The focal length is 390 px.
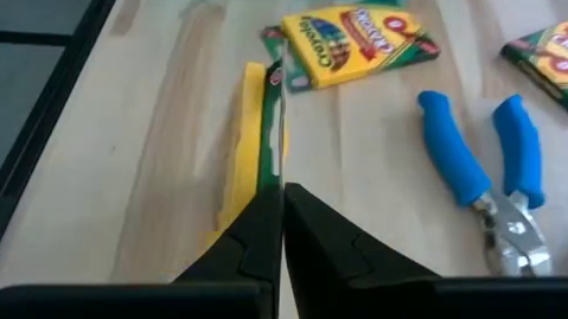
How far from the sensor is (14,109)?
4.144 ft

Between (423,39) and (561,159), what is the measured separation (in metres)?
0.118

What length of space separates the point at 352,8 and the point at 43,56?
59.50 inches

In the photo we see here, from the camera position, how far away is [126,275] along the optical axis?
19.4 centimetres

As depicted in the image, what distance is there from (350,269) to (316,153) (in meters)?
0.179

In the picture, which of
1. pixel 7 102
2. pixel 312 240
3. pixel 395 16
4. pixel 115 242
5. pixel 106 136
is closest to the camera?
pixel 312 240

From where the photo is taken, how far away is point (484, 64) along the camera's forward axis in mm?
292

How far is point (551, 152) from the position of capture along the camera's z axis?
25.3cm

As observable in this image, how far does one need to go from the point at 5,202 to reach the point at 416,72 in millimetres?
280

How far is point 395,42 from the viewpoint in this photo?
28.6 cm

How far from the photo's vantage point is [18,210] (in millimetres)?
208

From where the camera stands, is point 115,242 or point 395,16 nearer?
point 115,242

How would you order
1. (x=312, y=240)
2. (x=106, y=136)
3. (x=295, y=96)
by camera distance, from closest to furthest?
(x=312, y=240) → (x=106, y=136) → (x=295, y=96)

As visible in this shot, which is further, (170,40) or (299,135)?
(170,40)

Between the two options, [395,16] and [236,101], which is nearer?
[236,101]

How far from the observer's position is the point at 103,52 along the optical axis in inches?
10.96

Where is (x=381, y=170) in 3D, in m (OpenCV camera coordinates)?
(0.058, 0.006, 0.239)

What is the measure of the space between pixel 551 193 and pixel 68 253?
0.900ft

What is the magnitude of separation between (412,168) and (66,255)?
20.1 centimetres

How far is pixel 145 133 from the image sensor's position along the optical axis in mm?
242

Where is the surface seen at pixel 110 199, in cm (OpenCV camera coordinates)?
(-10.0, 2.3, 21.6)

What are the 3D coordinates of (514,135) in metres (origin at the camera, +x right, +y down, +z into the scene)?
(0.137, -0.015, 0.241)

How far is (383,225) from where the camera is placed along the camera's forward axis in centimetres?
22.0
